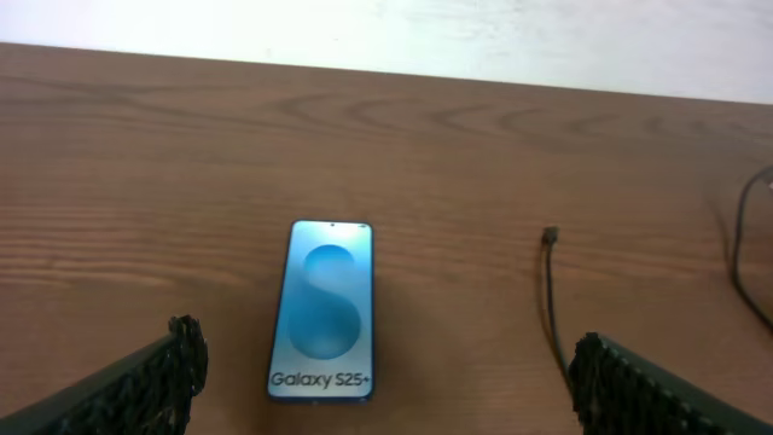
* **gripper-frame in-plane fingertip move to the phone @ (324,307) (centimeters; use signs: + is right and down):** [-5, 13]
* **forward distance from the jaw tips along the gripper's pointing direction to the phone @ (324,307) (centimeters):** 17
